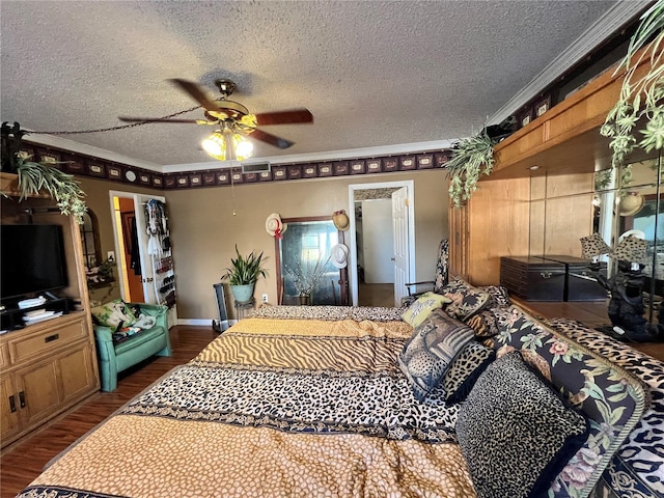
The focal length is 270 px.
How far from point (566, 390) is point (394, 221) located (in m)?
3.57

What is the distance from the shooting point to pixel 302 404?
1.34m

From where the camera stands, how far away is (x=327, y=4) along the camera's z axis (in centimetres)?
126

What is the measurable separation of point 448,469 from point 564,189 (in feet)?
6.20

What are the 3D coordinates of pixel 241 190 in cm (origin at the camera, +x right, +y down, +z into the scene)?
(-140, -91, 413)

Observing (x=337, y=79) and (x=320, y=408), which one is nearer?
(x=320, y=408)

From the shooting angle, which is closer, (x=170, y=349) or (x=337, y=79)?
(x=337, y=79)

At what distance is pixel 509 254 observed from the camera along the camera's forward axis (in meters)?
2.26

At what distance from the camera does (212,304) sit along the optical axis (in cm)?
441

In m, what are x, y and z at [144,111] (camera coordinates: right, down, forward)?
(-1.57, -1.15, 2.24)

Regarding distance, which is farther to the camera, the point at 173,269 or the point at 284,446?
the point at 173,269

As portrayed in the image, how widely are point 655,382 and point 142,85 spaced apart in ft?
9.58

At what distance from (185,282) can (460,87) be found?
4545 mm

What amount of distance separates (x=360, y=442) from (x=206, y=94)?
95.3 inches

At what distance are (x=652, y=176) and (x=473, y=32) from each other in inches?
44.4

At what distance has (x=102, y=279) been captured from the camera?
3311mm

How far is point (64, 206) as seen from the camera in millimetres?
2314

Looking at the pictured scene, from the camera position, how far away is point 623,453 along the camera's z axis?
723 mm

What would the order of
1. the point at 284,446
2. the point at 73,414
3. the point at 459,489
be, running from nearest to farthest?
the point at 459,489
the point at 284,446
the point at 73,414

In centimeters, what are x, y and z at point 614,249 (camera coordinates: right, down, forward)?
(150, 0, 142)

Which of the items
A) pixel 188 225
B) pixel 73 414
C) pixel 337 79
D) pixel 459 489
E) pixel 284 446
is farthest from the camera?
pixel 188 225

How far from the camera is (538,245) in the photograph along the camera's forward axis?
2062 mm

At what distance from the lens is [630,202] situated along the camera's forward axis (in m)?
1.34
